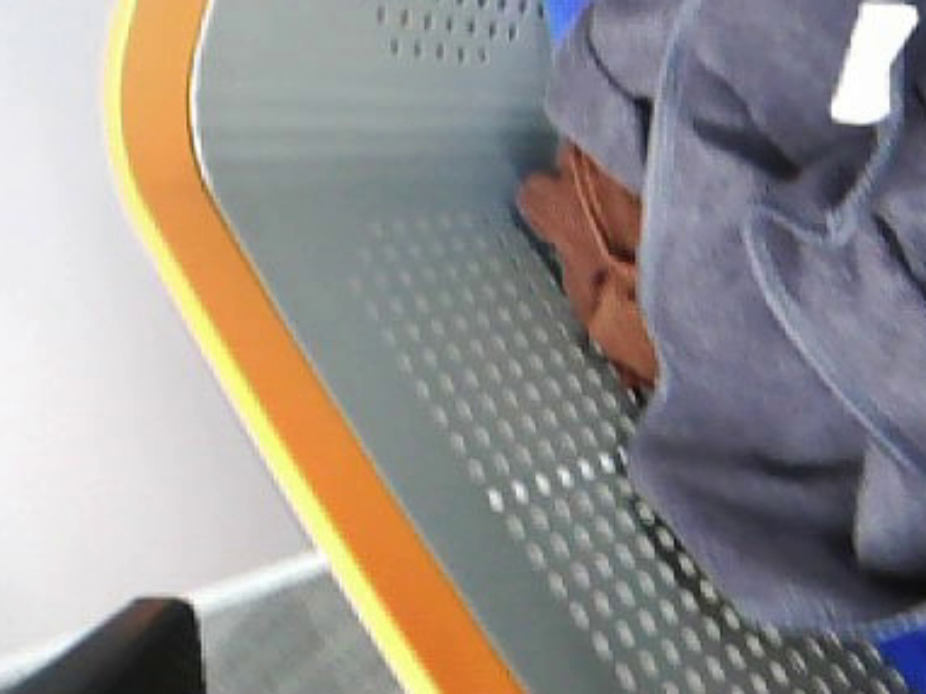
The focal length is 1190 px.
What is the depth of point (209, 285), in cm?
34.1
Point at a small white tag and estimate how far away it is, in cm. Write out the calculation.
Pixel: (886, 23)
Edge pixels: (854, 124), (891, 4)
Span in the image = sqrt((891 - 854)**2 + (124 - 4)**2) = 126 px
Real span ~ 2.7 cm
Depth = focal length * real span / span in the image = 1190 * 2.7 / 126 = 25.5 cm
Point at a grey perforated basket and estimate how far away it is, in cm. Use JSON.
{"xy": [372, 54], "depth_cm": 40.1}
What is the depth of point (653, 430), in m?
0.369
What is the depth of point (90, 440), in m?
0.370
